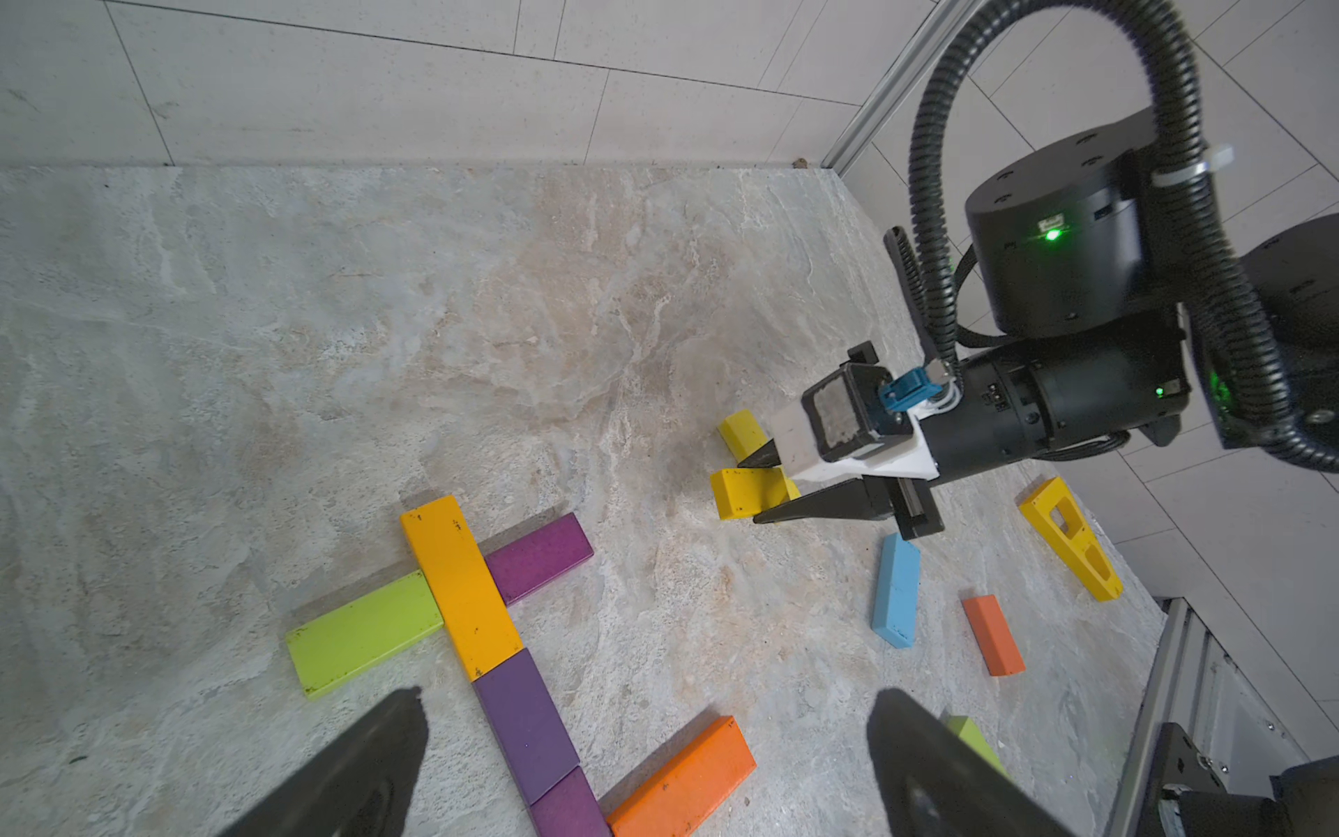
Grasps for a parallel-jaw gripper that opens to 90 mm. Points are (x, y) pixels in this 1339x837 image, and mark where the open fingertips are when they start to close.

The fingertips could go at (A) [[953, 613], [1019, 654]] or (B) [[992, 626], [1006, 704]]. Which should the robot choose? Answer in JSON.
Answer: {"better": "A", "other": "finger_hits_object"}

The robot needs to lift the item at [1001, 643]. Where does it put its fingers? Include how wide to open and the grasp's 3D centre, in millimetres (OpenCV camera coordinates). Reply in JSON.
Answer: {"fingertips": [[964, 587], [1008, 689]], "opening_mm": 78, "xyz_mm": [288, 158, 403]}

